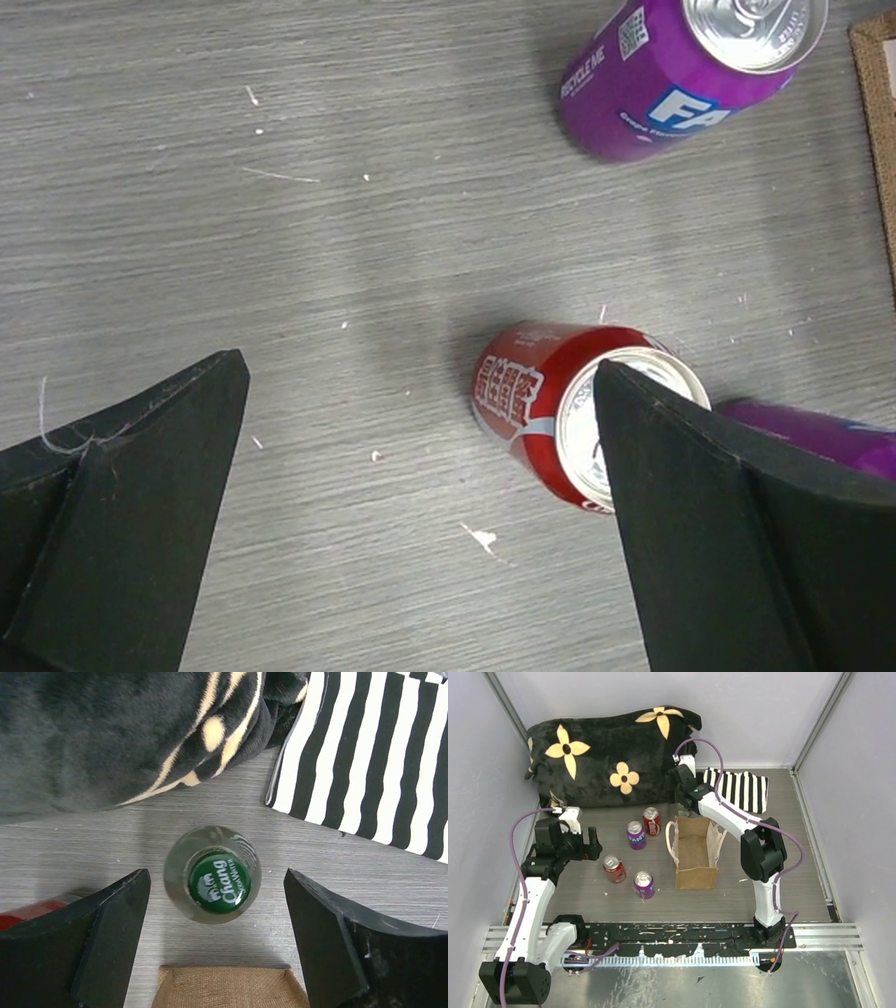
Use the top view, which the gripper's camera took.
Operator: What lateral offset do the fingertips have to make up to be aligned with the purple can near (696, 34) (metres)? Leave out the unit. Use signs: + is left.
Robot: -0.092
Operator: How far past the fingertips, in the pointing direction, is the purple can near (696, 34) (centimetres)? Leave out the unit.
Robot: 11.5
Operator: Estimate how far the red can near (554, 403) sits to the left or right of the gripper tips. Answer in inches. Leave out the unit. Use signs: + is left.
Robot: -1.7
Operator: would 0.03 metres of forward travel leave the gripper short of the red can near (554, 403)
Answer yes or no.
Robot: No.
